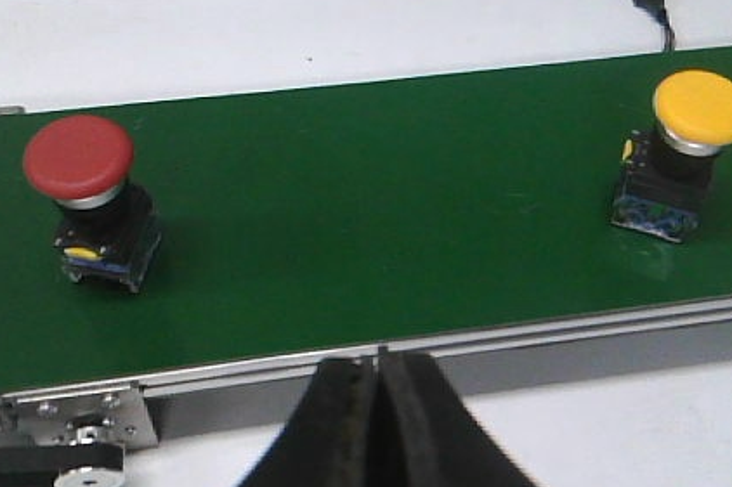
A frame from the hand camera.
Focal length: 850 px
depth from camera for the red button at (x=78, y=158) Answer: 12.3 inches
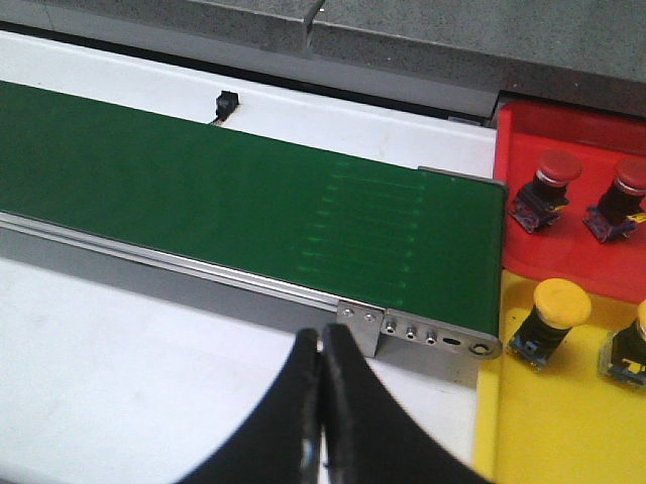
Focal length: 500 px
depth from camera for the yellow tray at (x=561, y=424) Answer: 14.3 inches
